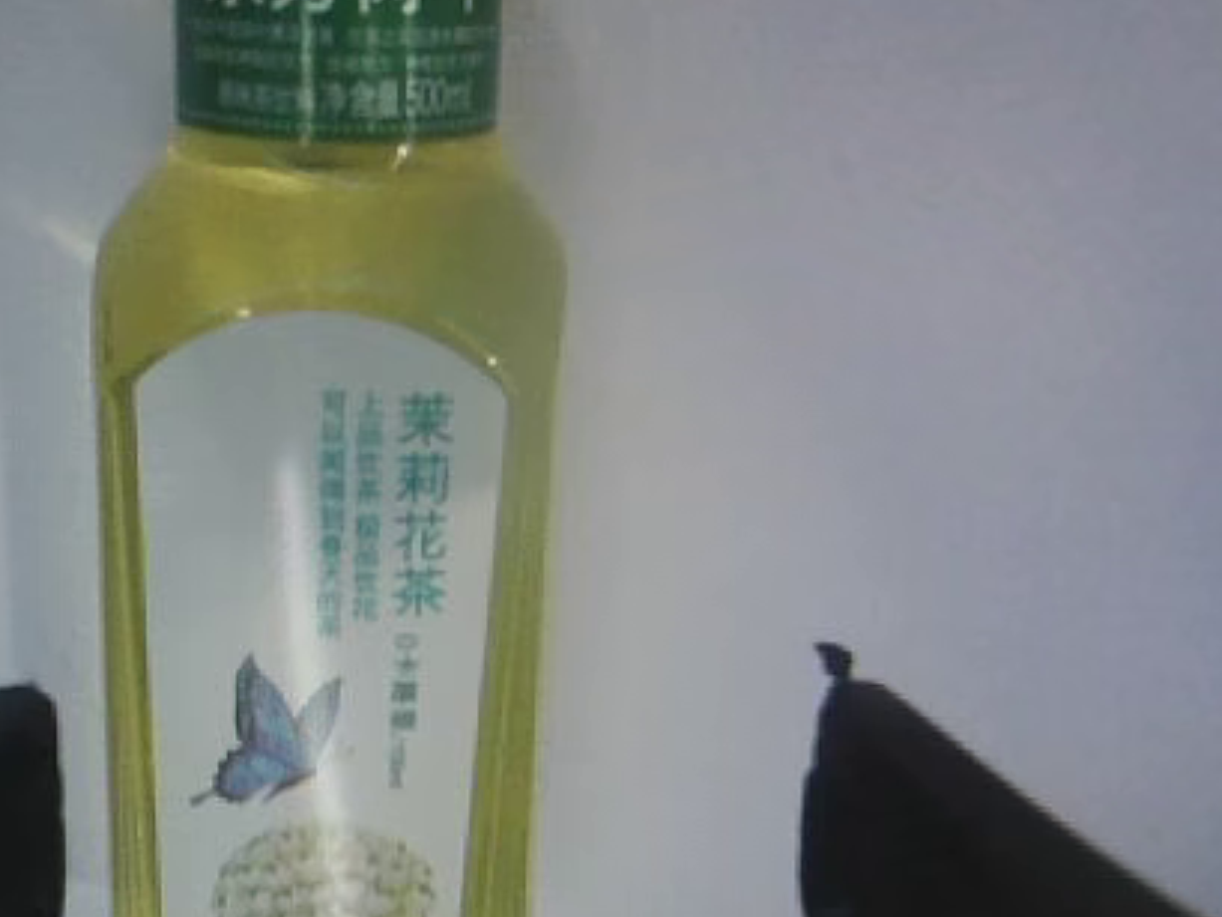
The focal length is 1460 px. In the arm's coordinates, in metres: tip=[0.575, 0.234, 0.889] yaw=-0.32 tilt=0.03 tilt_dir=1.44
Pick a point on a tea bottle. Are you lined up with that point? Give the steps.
Tea bottle: pixel (324, 482)
Going straight down, the gripper lands at: (432, 524)
Offset right in the picture ≈ -0.013 m
Offset up in the picture ≈ 0.006 m
Picture right, in the arm's axes = (cos(yaw), sin(yaw)) = (cos(-0.32), sin(-0.32)) = (0.949, -0.315)
Picture up, in the arm's axes = (-sin(yaw), cos(yaw)) = (0.315, 0.949)
Move = offset right * picture right + offset up * picture up = -0.013 * (0.949, -0.315) + 0.006 * (0.315, 0.949) = (-0.010, 0.010) m
Goal = tip + move = (0.575, 0.234) + (-0.010, 0.010) = (0.565, 0.244) m
Distance to move = sqrt((-0.010)^2 + 0.010^2) = 0.014 m
Lined up (within 0.02 m)? 0.014 < 0.02, so yes
